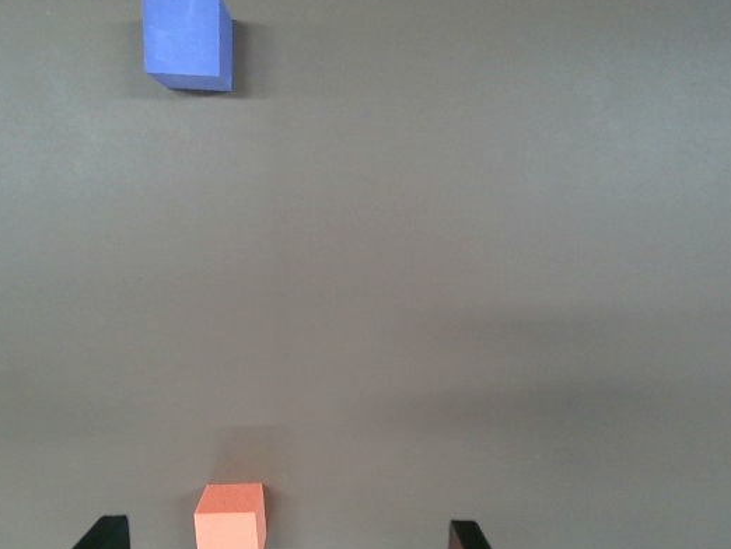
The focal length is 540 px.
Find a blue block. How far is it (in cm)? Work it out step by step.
Position in the image: (188, 28)
Edge pixels: (144, 42), (231, 42)
Span in the image = 231 - 144 = 87 px
Real span ≈ 6.9 cm
Distance from the camera = focal length * real span / span in the image = 540 * 6.9 / 87 = 42.8 cm
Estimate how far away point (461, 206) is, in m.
0.506
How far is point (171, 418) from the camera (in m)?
0.551
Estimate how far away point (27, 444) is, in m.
0.555
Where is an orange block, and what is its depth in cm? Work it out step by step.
Position in the image: (231, 525)
Edge pixels: (195, 526), (265, 526)
Span in the image = 265 - 195 = 70 px
Real span ≈ 6.8 cm
Distance from the camera = focal length * real span / span in the image = 540 * 6.8 / 70 = 52.5 cm
